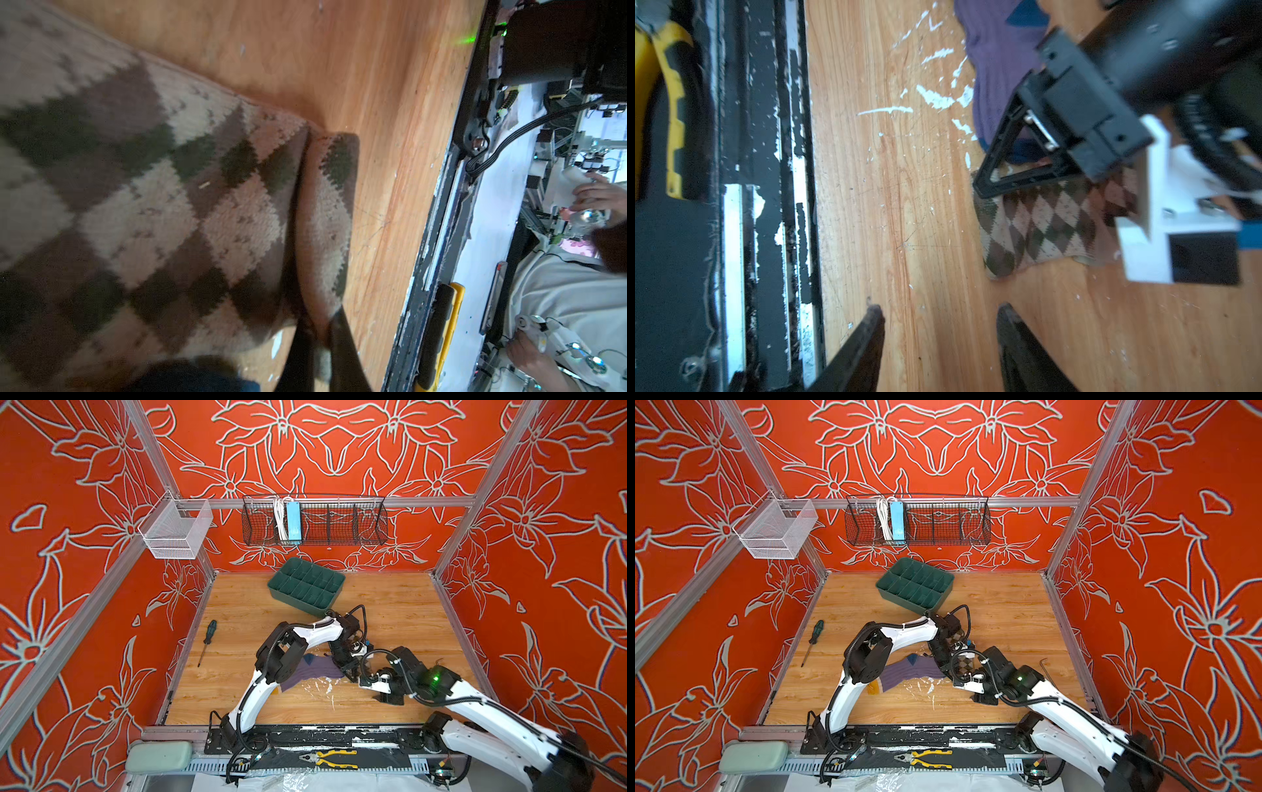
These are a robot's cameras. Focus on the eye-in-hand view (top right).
the spot at pixel (x=955, y=35) distance from lens = 230 millimetres
range to the beige argyle sock at (x=1035, y=224) = 215 millimetres
Euclidean the spot at pixel (x=1026, y=97)–the spot at pixel (x=1048, y=143) = 29 millimetres
distance camera to the spot at pixel (x=843, y=81) = 200 millimetres
